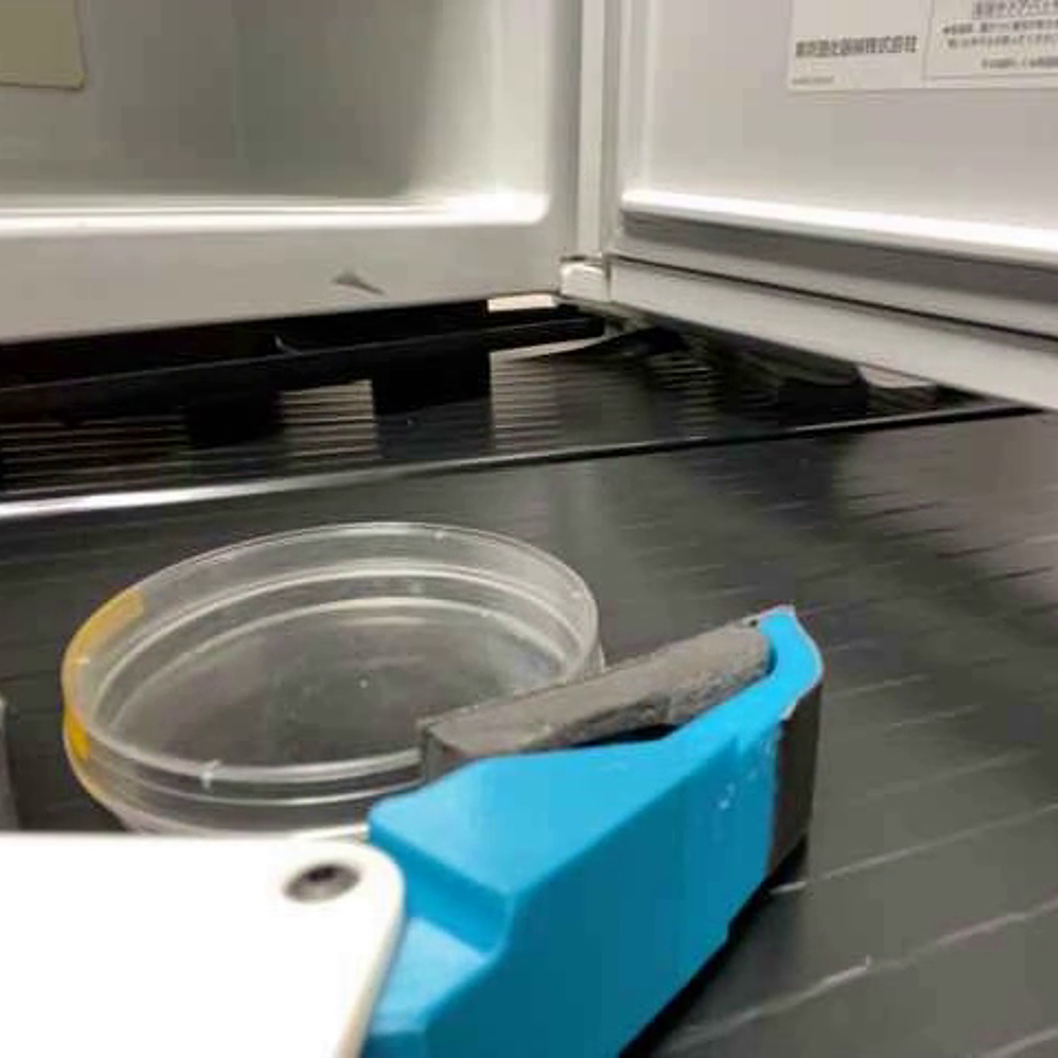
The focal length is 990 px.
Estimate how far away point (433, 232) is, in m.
0.407
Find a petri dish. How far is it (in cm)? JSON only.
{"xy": [245, 693], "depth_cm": 19.0}
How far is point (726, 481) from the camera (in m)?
0.328
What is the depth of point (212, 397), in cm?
34.3
